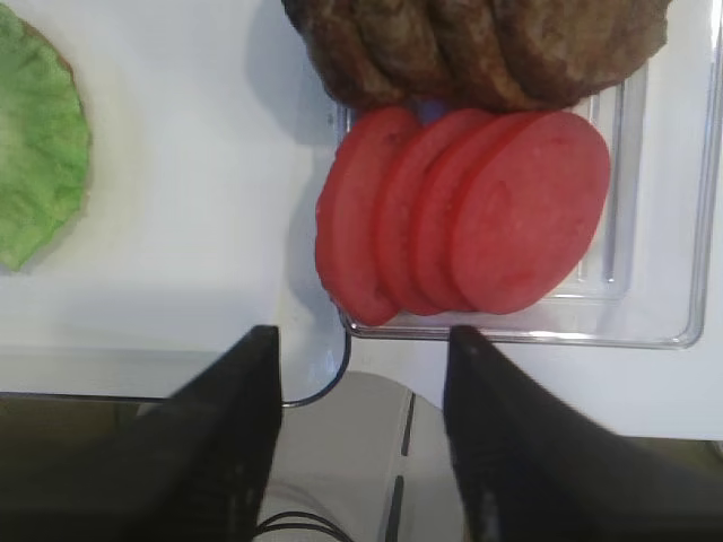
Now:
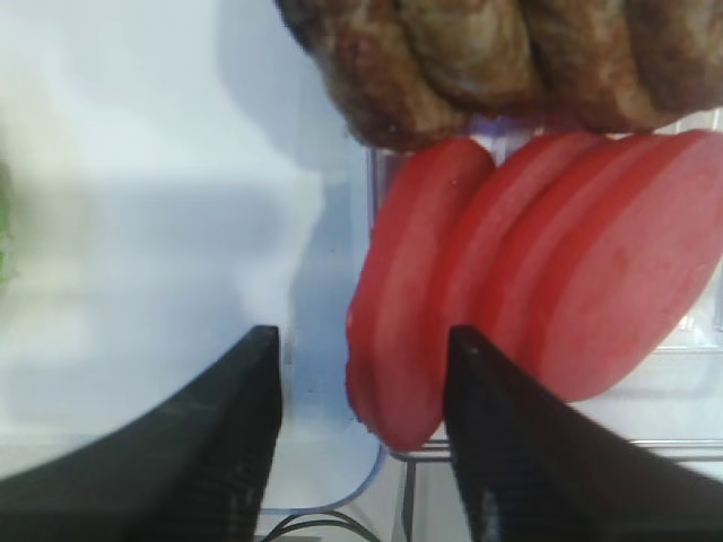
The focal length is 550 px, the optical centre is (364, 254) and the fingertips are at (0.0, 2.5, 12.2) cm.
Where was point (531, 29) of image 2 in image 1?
[437, 36]
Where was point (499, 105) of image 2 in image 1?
[420, 82]
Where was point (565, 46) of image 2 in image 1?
[457, 46]
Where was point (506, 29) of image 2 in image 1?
[418, 31]
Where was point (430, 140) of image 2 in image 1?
[376, 102]
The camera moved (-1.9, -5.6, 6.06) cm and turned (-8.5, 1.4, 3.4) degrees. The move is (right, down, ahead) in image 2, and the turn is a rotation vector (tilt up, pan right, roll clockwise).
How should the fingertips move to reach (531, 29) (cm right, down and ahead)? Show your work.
In image 1: (437, 36)
Lens distortion: small
Without the rotation = (437, 36) rotated by (8.5, -1.4, -3.4) degrees = (412, -68)
Parallax in x = 412 - 531 = -119 px
Pixels from centre = 412 - 364 = 48 px
Depth = (focal length * move right - pixels from centre * move ahead) / parallax = (550 * (-1.9) - 48 * 6.06) / (-119) = (-1045 - 290.88) / (-119) = -1335.88 / (-119) = 11.2 cm
Right of the camera = (x - centre x) * depth / focal length = (531 - 364) * 11.2 / 550 = 3.4 cm
Down from the camera = (y - centre y) * depth / focal length = (29 - 254) * 11.2 / 550 = -4.6 cm
Offset = (right, down, depth) - fingertips = (3.4, -4.6, 11.2) - (0.0, 2.5, 12.2) = (3.4, -7.1, -1.0) cm
If I closed now, would that point be between the fingertips? no
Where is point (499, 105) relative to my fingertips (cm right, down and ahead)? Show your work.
In image 1: (420, 82)
Lens distortion: small
Without the rotation = (420, 82) rotated by (8.5, -1.4, -3.4) degrees = (396, -15)
Parallax in y = -15 - 105 = -120 px
Pixels from centre = -15 - 254 = -269 px
Depth = (focal length * move down - pixels from centre * move ahead) / parallax = (550 * (-5.6) - (-269) * 6.06) / (-120) = (-3080 - (-1630.14)) / (-120) = -1449.86 / (-120) = 12.1 cm
Right of the camera = (x - centre x) * depth / focal length = (499 - 364) * 12.1 / 550 = 3.0 cm
Down from the camera = (y - centre y) * depth / focal length = (105 - 254) * 12.1 / 550 = -3.3 cm
Offset = (right, down, depth) - fingertips = (3.0, -3.3, 12.1) - (0.0, 2.5, 12.2) = (3.0, -5.8, -0.1) cm
If I closed now, would that point be between the fingertips? no
